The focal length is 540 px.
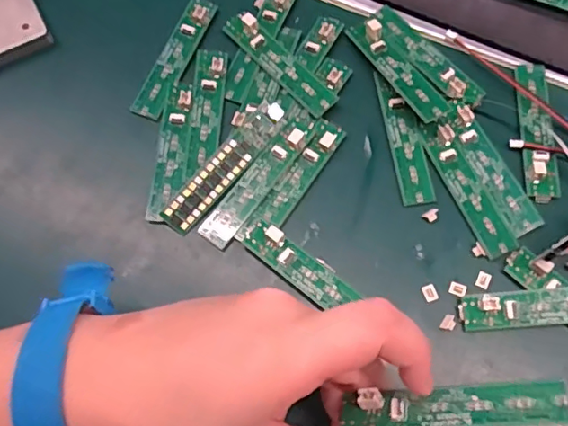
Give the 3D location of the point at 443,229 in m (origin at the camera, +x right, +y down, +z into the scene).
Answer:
(0.084, 0.009, 0.282)

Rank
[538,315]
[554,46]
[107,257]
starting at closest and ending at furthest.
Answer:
[538,315]
[107,257]
[554,46]

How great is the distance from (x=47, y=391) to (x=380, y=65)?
230 mm

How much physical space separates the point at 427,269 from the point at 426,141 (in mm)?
71

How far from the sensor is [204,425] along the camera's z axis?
177mm

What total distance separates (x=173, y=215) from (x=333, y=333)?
0.14m

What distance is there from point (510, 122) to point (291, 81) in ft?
0.41

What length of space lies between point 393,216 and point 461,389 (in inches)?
4.23

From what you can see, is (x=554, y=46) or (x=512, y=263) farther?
(x=554, y=46)

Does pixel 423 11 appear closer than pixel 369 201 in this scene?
No

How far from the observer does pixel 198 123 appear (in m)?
0.31

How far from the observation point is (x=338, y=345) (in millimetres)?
168

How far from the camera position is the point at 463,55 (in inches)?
12.47

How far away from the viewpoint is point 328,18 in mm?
326

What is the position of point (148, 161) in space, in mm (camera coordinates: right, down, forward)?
(-73, -28, 302)

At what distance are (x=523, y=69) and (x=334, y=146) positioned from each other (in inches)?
4.76

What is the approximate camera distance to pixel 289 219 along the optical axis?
0.29 m

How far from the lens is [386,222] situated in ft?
0.94

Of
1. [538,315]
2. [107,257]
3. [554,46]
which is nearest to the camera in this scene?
[538,315]

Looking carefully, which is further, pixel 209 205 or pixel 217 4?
pixel 217 4

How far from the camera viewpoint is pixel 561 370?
25.4 cm

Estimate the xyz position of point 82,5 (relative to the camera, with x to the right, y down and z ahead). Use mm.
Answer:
(-119, -123, 333)

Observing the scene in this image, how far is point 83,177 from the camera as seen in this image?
30.0cm
